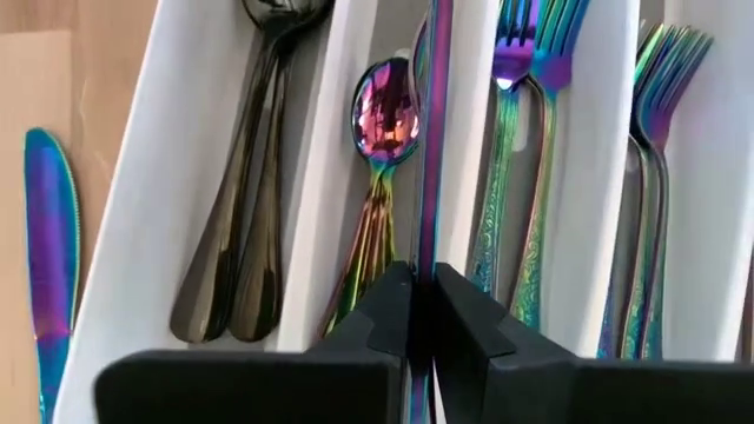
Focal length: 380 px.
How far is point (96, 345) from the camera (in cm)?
12.0
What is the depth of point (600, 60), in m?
0.175
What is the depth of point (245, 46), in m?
0.176
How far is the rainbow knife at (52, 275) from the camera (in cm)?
16.3
